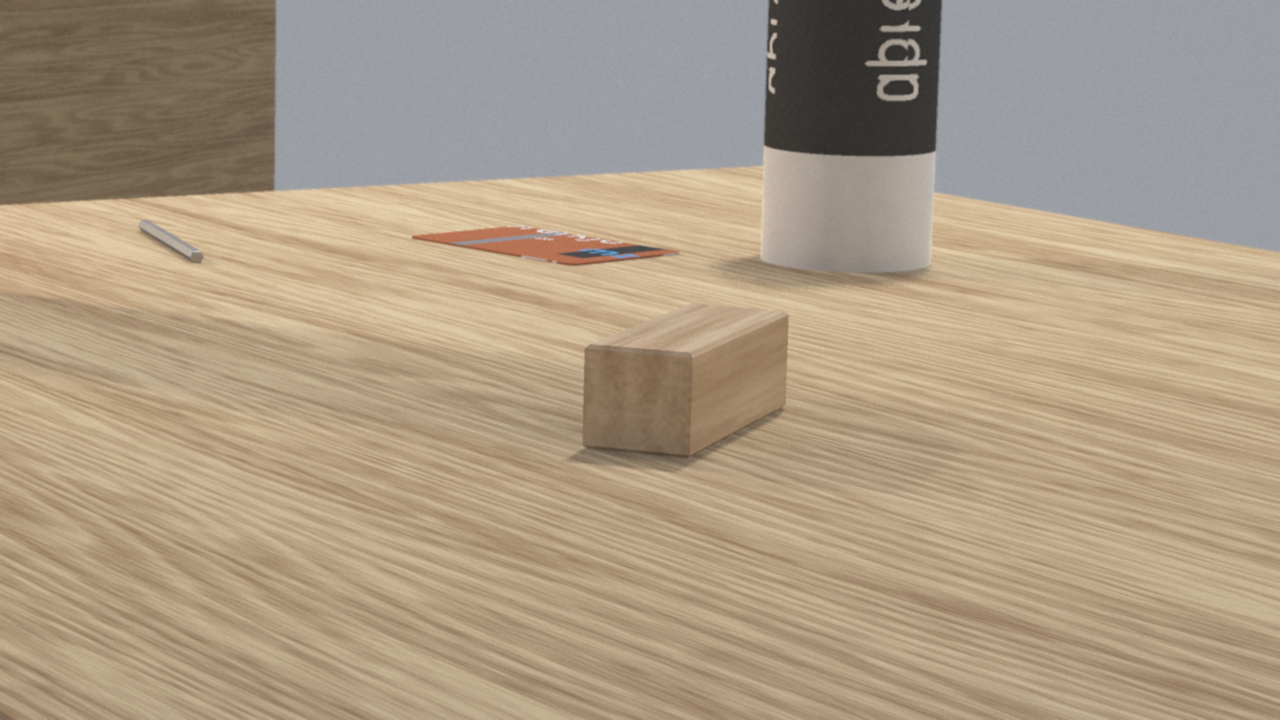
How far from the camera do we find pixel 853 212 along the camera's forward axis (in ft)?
3.787

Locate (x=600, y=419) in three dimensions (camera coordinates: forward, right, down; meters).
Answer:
(0.833, -0.010, 0.015)

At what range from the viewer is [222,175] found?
624.0 cm

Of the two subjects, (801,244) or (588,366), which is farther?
(801,244)

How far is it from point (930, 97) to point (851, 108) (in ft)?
0.106

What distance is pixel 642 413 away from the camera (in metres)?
0.828

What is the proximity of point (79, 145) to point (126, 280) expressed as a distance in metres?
4.807

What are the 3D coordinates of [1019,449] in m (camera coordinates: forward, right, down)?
(0.850, 0.096, 0.023)

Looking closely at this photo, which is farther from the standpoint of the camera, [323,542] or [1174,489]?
[1174,489]

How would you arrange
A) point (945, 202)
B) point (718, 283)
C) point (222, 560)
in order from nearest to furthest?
point (222, 560) < point (718, 283) < point (945, 202)

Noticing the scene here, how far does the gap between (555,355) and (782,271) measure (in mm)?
199

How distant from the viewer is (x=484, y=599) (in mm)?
678

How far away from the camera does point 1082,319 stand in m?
1.066

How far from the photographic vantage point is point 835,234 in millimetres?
1156

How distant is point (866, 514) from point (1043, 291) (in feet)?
1.216

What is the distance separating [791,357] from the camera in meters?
0.980

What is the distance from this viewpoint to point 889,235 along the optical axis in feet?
3.801
